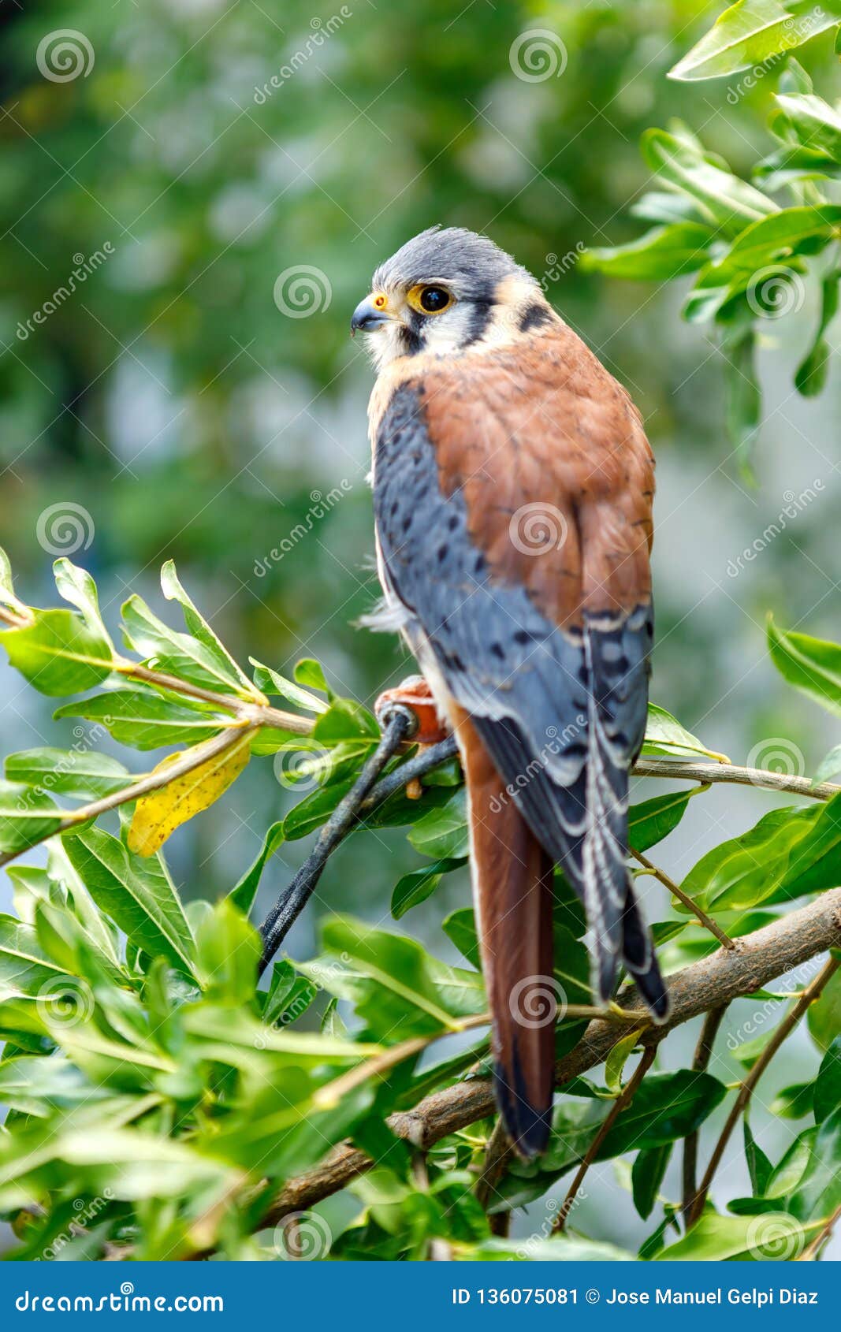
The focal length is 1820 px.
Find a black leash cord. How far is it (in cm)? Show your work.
Location: (333, 831)
Opposite edges: (258, 972), (408, 708)
Span in pixels = sqrt((408 - 258)^2 + (972 - 708)^2) = 304 px
True span ≈ 7.2 cm
Distance = focal length * true span / span in pixels = 1820 * 7.2 / 304 = 43.1 cm
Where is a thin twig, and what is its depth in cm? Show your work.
Location: (698, 1065)
Opposite edges: (686, 1215), (712, 1010)
Span in pixels = sqrt((712 - 686)^2 + (1215 - 1010)^2) = 207 px
True span ≈ 5.2 cm
Distance = focal length * true span / span in pixels = 1820 * 5.2 / 207 = 45.7 cm
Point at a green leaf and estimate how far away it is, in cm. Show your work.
Location: (628, 1132)
Opposite edges: (497, 1185), (719, 1082)
Span in pixels = sqrt((719 - 497)^2 + (1185 - 1082)^2) = 245 px
True span ≈ 6.0 cm
Distance = focal length * true span / span in pixels = 1820 * 6.0 / 245 = 44.6 cm
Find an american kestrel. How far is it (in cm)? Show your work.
Location: (517, 614)
Opposite edges: (470, 235), (544, 1140)
Span in pixels = sqrt((544 - 470)^2 + (1140 - 235)^2) = 908 px
True span ≈ 24.1 cm
Distance = focal length * true span / span in pixels = 1820 * 24.1 / 908 = 48.3 cm
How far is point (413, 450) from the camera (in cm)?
52.7
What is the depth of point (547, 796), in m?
0.43
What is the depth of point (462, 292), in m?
0.60
